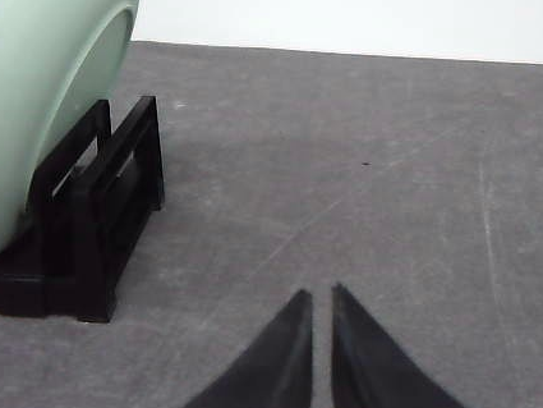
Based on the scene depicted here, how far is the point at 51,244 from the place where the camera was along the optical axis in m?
0.30

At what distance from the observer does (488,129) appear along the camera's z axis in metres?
0.52

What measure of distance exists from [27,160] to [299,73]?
422 mm

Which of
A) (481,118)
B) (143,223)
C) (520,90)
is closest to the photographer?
(143,223)

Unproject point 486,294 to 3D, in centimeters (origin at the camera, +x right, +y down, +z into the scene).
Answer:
(12.4, 5.2, 32.8)

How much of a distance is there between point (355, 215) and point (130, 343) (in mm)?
172

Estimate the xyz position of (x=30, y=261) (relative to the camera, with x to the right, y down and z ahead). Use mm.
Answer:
(-120, 28, 305)

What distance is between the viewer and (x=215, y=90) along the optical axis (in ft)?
1.91

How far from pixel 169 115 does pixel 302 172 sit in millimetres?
153

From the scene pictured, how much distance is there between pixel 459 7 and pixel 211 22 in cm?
29.8

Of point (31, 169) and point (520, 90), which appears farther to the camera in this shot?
point (520, 90)

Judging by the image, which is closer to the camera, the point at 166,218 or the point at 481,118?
the point at 166,218

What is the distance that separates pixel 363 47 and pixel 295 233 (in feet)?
1.30

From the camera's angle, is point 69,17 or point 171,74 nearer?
point 69,17

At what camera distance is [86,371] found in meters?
0.28

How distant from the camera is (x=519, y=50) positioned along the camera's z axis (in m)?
0.68

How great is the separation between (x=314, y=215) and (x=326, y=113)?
0.575 feet

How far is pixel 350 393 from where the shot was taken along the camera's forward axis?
0.306ft

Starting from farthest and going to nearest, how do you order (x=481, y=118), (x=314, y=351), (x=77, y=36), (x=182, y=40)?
(x=182, y=40) → (x=481, y=118) → (x=314, y=351) → (x=77, y=36)

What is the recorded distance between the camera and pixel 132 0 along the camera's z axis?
0.30m

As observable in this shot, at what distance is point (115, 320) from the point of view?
310mm

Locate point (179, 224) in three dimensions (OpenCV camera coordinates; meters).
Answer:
(-0.059, 0.013, 0.384)

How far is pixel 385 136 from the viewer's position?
504mm
